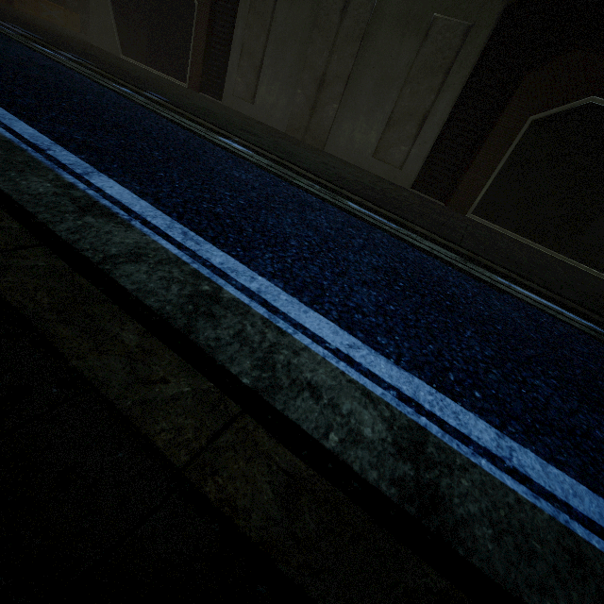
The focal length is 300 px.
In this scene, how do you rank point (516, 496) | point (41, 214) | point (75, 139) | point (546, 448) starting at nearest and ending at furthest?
point (516, 496), point (546, 448), point (41, 214), point (75, 139)

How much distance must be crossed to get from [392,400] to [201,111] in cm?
825

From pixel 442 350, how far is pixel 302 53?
36.1 feet

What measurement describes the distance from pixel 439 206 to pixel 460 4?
467 centimetres

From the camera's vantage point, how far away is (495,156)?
7875 millimetres

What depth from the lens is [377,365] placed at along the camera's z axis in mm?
1579

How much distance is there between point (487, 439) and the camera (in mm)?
1410

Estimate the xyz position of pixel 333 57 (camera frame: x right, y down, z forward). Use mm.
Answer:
(933, -7229, 8914)

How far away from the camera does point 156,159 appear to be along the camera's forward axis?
10.4 ft

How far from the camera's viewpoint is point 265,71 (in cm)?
1013

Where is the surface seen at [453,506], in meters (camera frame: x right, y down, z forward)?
(0.54, 0.73, 1.08)

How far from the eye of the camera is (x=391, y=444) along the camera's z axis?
1202mm

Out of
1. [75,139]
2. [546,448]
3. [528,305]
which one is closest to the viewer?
[546,448]

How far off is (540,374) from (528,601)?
5.35 ft

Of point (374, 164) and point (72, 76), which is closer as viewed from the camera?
point (72, 76)

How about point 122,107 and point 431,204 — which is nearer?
point 122,107

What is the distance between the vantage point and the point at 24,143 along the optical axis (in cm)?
233

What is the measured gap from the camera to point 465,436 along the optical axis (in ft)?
4.51

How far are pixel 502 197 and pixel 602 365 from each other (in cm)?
691

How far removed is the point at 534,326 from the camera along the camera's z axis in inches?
117

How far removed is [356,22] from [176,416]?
36.6 feet

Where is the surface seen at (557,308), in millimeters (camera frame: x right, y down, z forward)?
(3248, 78, 3842)

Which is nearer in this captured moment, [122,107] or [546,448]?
[546,448]
